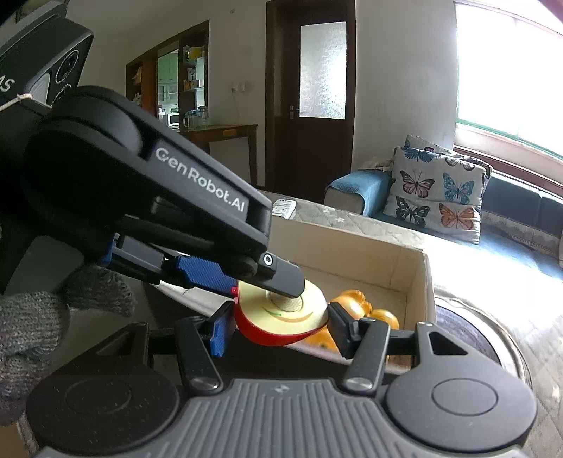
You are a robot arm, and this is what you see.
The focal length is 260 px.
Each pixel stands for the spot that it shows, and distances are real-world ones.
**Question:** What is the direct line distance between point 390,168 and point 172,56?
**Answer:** 333.4cm.

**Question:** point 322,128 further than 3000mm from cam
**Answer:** No.

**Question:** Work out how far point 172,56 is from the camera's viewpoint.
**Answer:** 275.2cm.

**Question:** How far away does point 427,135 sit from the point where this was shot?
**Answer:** 149.8cm.

